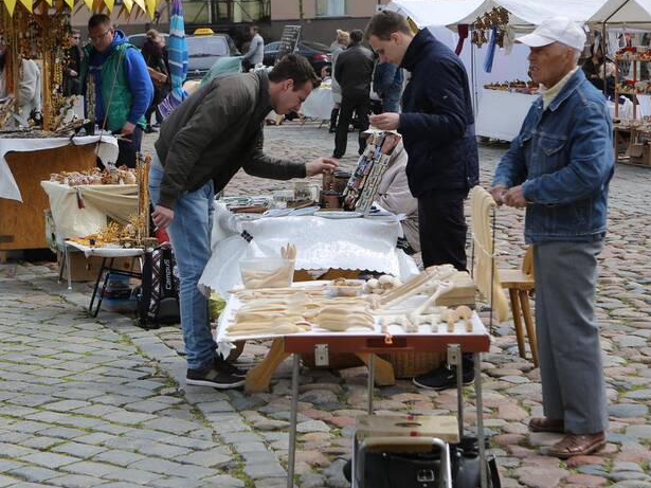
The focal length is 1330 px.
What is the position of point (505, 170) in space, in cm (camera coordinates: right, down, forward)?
(83, -34, 610)

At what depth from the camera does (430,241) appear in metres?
7.13

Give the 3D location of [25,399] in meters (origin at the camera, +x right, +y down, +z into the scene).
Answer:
(-1.59, 0.82, 7.06)

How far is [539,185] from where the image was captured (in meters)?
5.60

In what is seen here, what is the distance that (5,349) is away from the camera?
824cm

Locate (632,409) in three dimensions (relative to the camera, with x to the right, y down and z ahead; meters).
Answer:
(1.51, 0.81, 6.59)

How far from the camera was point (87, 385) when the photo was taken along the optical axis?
287 inches

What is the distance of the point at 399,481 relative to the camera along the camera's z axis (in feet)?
16.3

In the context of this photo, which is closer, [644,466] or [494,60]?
[644,466]

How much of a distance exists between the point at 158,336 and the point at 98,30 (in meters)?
3.71

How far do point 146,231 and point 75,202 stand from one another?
0.75 meters

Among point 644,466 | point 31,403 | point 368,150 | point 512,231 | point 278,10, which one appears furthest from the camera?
point 278,10

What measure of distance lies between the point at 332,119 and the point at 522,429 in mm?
17906

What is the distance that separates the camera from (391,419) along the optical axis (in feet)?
17.1

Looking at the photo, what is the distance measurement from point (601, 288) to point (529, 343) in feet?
7.44

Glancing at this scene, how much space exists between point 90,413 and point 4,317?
2.75 m

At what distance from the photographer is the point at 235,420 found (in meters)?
6.53

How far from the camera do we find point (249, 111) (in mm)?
6779

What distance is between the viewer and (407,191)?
827 cm

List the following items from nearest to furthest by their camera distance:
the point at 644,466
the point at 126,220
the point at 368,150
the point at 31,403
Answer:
the point at 644,466
the point at 31,403
the point at 368,150
the point at 126,220

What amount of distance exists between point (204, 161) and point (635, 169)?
12202mm

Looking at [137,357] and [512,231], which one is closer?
[137,357]
